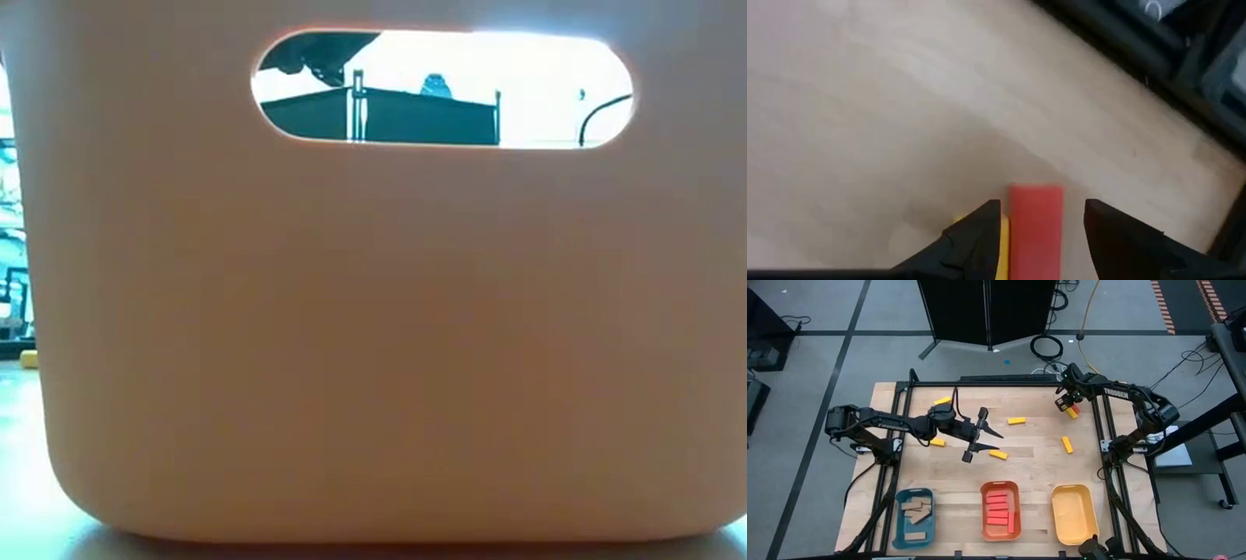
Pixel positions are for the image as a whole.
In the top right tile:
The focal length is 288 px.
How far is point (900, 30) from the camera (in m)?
0.127
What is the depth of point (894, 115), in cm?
12.9
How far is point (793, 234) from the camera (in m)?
0.123
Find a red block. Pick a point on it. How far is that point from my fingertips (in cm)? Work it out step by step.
Where the fingertips would meet: pixel (1046, 210), depth ~ 10.9 cm
Red block: pixel (1035, 240), depth ~ 13.9 cm
Ahead = object depth - fingertip depth = 13.9 - 10.9 = 3.0 cm
Right of the fingertips ~ -0.2 cm
Down from the fingertips ~ 2.0 cm
Total distance = sqrt(ahead**2 + right**2 + down**2) = sqrt(3.0**2 + (-0.2)**2 + 2.0**2) = 3.6 cm
